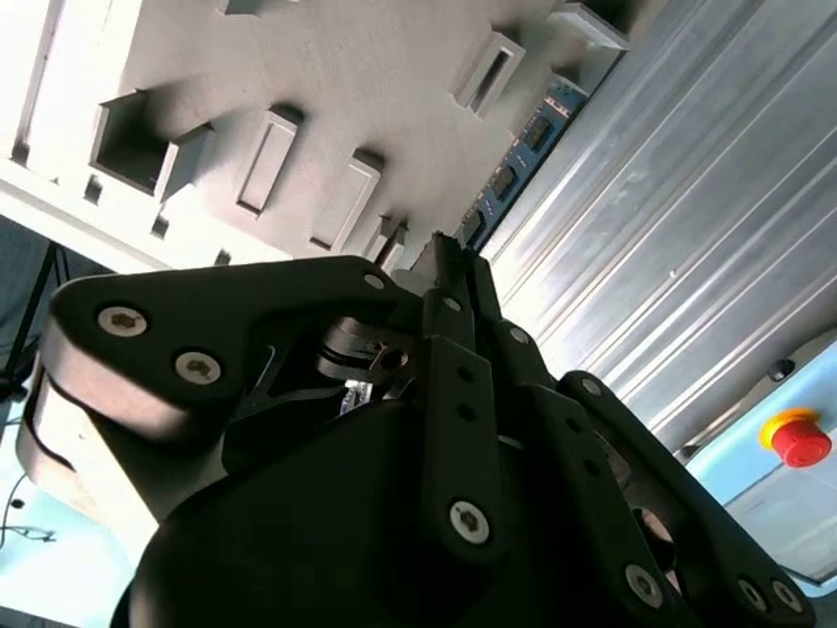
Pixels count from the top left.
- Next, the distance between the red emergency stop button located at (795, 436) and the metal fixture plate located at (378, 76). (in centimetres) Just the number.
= 31.7
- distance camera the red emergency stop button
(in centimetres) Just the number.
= 30.9
